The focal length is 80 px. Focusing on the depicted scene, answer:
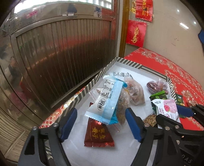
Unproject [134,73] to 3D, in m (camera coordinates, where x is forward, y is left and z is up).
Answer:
(0.251, -0.117, 0.049)

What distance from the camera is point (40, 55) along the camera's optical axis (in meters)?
0.223

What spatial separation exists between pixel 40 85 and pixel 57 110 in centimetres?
21.7

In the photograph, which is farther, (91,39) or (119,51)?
(119,51)

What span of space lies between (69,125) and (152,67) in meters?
0.393

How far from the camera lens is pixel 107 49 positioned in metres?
0.580

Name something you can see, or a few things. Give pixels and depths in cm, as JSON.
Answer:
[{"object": "blue packet", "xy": [108, 99], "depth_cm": 11.0}]

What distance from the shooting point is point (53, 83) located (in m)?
0.337

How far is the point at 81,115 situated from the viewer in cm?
14.9

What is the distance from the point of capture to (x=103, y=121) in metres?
0.102

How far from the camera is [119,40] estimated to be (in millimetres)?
595

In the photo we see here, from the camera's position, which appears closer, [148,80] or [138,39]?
[148,80]

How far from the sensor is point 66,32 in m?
0.257

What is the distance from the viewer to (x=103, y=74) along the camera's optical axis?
0.683 ft

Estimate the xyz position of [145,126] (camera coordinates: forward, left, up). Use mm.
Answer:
(68, -49, -42)

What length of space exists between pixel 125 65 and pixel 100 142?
250mm

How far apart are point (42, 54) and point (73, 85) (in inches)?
11.09

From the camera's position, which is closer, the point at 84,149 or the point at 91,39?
the point at 84,149
